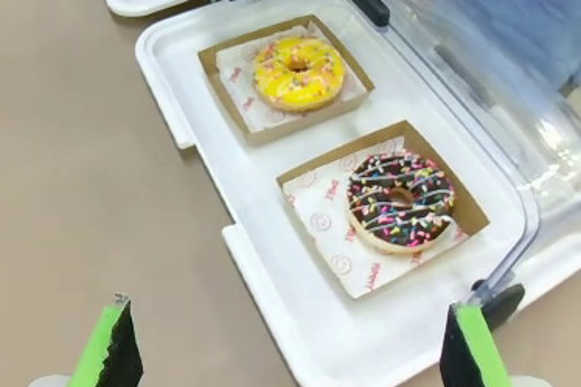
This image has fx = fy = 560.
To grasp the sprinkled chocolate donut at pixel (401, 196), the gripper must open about 3.5 inches.
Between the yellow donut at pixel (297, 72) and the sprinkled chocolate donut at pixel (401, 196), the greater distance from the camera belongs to the yellow donut.
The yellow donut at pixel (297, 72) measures 3.6 inches across.
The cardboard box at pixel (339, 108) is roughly 5.6 inches across.
